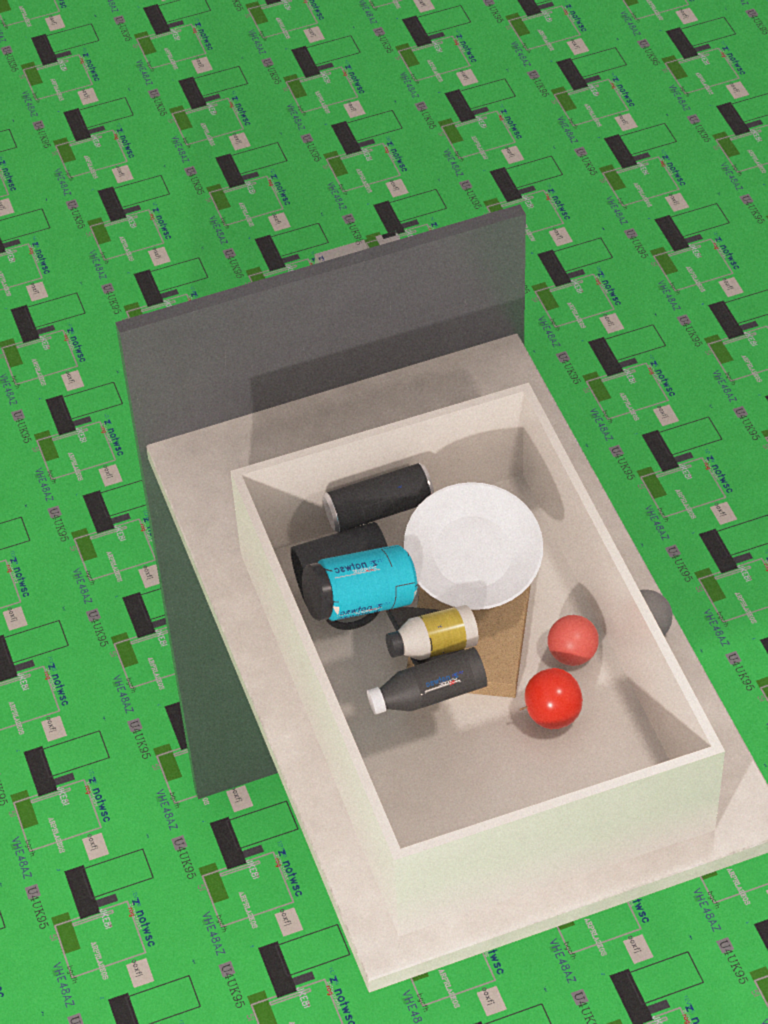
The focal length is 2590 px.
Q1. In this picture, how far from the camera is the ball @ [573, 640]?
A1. 3.2 m

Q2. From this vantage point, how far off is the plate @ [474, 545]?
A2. 3.2 m

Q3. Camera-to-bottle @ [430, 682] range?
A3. 3.0 m

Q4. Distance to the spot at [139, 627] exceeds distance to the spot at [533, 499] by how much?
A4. 1.0 m

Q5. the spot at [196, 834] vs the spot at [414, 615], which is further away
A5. The spot at [196, 834]

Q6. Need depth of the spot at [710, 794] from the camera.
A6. 3.0 m

